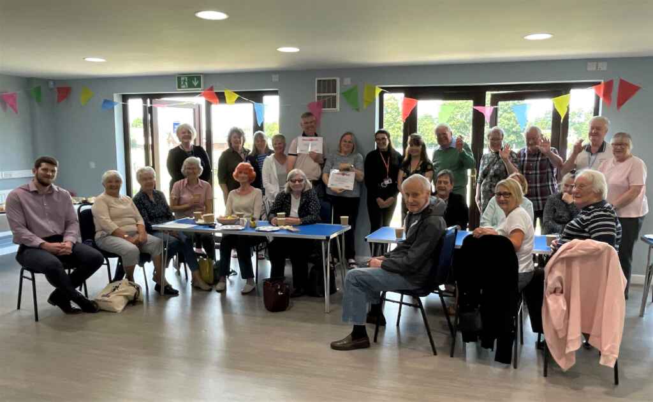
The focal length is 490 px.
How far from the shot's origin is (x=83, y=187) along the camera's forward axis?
7301 mm

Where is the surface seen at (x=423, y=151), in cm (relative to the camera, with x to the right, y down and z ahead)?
(99, -50, 502)

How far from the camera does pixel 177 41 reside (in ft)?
14.0

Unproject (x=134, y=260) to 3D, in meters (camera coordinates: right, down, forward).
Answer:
(-1.63, 0.50, 4.22)

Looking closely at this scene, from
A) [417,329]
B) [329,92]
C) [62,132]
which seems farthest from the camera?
[62,132]

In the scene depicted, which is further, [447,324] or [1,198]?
[1,198]

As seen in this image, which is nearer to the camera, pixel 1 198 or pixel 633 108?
pixel 633 108

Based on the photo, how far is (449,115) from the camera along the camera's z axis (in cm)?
574

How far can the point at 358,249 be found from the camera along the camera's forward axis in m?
6.11

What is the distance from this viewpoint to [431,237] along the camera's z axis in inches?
121

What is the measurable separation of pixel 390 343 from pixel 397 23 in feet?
7.41

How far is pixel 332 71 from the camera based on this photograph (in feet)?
19.3

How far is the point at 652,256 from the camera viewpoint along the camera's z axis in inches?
196

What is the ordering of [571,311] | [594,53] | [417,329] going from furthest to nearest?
1. [594,53]
2. [417,329]
3. [571,311]

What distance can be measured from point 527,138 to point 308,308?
2.55 metres

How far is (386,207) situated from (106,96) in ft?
14.4

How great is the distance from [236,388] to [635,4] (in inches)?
130

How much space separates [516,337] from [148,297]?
3073mm

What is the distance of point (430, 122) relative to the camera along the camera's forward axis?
5.84 metres

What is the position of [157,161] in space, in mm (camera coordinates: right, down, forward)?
(-2451, -570, 7191)

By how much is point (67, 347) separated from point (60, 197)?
1.36 metres

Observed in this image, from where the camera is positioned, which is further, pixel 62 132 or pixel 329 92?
pixel 62 132

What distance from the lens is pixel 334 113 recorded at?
19.6 ft
